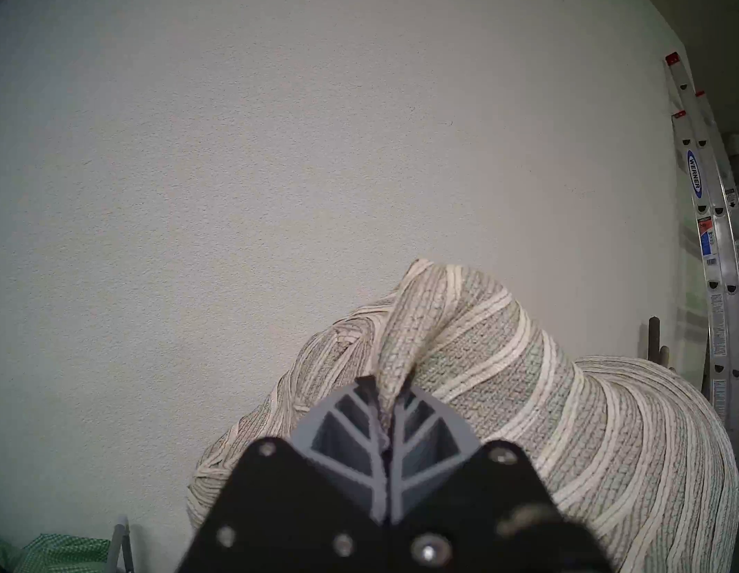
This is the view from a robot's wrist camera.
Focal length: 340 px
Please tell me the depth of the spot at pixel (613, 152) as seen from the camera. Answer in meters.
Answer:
around 0.917 m
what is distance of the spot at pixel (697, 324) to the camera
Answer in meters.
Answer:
around 1.208 m
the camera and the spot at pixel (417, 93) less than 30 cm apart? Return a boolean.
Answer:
false
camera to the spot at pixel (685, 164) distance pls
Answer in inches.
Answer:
around 43.8 in
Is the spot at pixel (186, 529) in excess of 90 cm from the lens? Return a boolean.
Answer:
false
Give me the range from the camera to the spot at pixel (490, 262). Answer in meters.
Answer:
around 0.695 m
